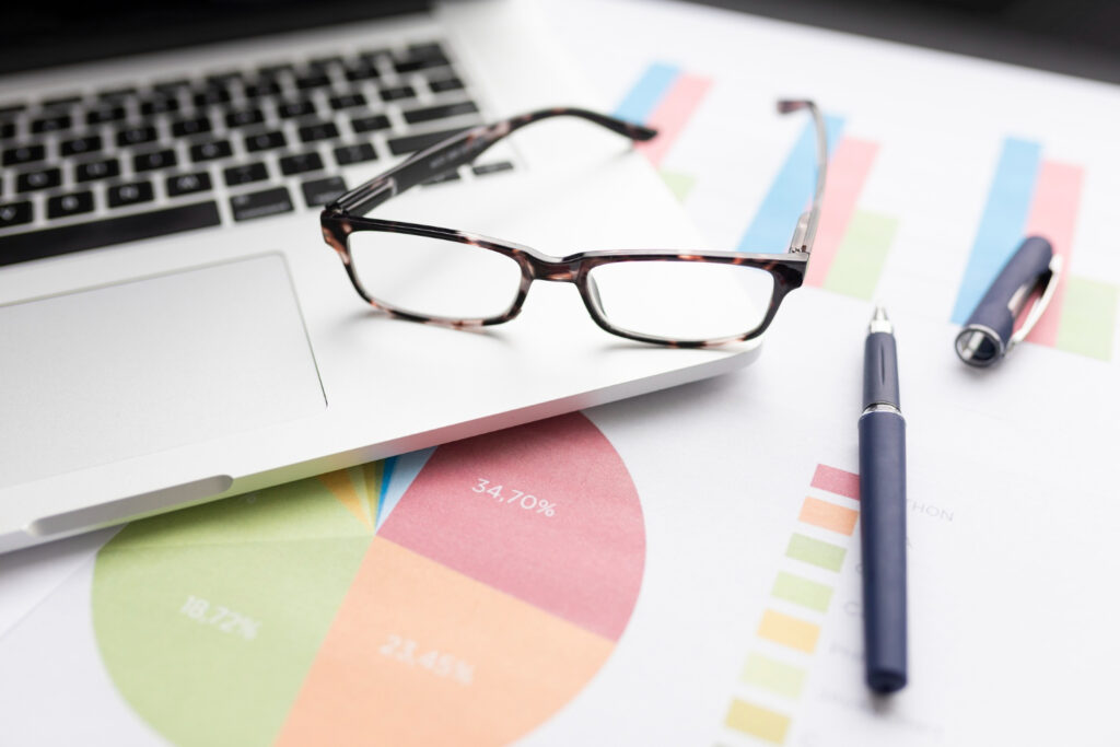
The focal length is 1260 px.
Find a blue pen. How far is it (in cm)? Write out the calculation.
Pixel: (883, 509)
Edges: (879, 307), (886, 690)
Span in pixels = √((886 − 879)² + (690 − 307)²) = 383 px
Actual span ≈ 9.9 cm
Distance from the camera = focal length × actual span ÷ span in pixels = 1260 × 9.9 ÷ 383 = 32.6 cm
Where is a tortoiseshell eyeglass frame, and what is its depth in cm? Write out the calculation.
Pixel: (558, 267)
Edges: (325, 213), (808, 240)
Span in pixels = √((808 − 325)² + (240 − 213)²) = 484 px
Actual span ≈ 14.0 cm
Distance from the camera = focal length × actual span ÷ span in pixels = 1260 × 14.0 ÷ 484 = 36.4 cm
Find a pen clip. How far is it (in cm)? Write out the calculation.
Pixel: (1037, 304)
Edges: (1005, 354), (1061, 255)
Span in pixels = √((1061 − 1005)² + (354 − 255)²) = 114 px
Actual span ≈ 3.5 cm
Distance from the camera = focal length × actual span ÷ span in pixels = 1260 × 3.5 ÷ 114 = 38.7 cm
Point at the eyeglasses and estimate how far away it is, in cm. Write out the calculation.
Pixel: (598, 276)
Edges: (325, 235), (804, 276)
Span in pixels = √((804 − 325)² + (276 − 235)²) = 481 px
Actual span ≈ 14.0 cm
Distance from the camera = focal length × actual span ÷ span in pixels = 1260 × 14.0 ÷ 481 = 36.7 cm
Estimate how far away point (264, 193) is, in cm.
39.6
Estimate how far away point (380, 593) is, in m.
0.325
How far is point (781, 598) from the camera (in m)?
0.323
